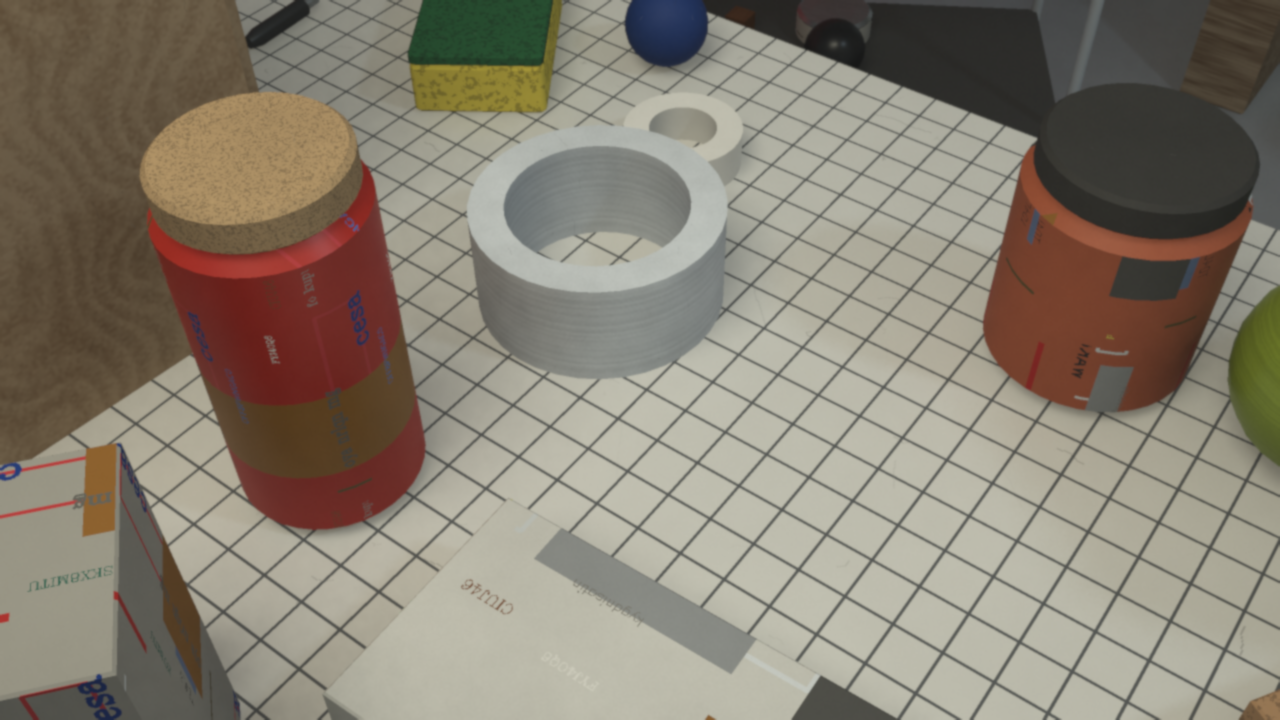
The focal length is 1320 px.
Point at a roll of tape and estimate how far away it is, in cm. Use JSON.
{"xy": [599, 301], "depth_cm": 50.0}
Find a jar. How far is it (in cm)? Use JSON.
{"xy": [288, 304], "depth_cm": 39.5}
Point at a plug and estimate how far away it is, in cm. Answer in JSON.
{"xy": [279, 22], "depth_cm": 70.2}
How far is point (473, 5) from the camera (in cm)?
66.4
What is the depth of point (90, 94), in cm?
45.0
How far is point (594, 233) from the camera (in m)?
0.594
